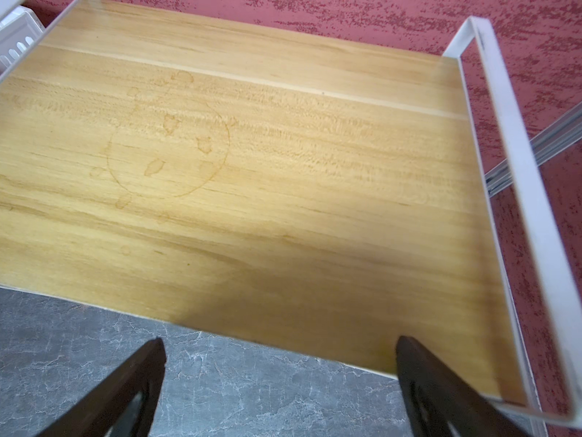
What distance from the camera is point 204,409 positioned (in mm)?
357

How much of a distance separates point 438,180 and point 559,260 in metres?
0.057

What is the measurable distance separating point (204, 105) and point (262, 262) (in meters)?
0.099

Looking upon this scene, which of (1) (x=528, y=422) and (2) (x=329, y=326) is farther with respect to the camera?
(1) (x=528, y=422)

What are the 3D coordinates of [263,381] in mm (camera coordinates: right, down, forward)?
(-44, 234, 379)

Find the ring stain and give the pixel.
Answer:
[168,147]

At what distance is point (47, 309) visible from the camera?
1.252 ft

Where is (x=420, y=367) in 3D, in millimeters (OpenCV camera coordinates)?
(40, 43, 80)

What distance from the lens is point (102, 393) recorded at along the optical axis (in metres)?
0.067

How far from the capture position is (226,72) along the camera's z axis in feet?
0.522

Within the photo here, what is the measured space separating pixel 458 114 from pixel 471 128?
12 mm

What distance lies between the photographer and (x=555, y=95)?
1.374 feet

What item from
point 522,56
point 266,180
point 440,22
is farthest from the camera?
point 522,56

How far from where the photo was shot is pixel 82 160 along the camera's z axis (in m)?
0.123

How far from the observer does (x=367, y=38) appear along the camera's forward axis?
0.366 m

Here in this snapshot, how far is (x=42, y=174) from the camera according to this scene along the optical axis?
118 millimetres

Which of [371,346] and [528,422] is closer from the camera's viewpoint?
[371,346]

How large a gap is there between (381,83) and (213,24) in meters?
0.130
